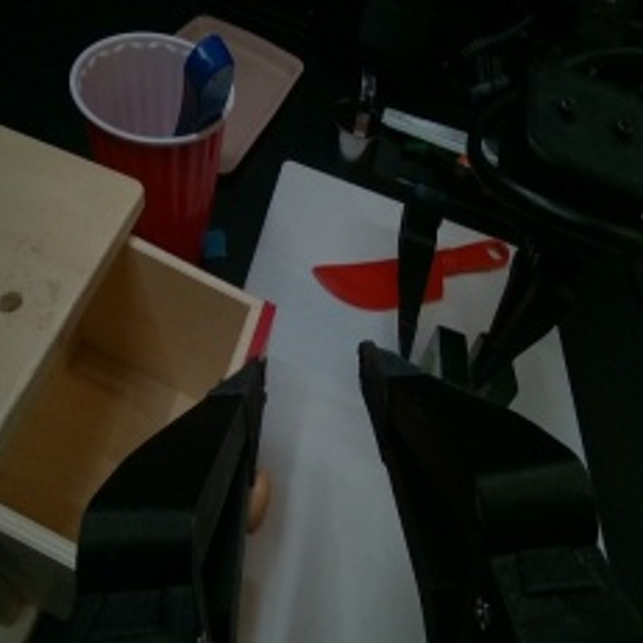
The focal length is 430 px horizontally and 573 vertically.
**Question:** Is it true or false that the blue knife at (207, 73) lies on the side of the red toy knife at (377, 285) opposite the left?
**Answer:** false

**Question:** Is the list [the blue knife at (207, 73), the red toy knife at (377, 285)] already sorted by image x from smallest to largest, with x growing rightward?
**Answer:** yes

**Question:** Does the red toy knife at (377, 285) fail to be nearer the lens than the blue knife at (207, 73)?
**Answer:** yes

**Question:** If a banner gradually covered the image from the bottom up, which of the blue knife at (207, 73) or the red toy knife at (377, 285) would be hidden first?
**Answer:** the red toy knife

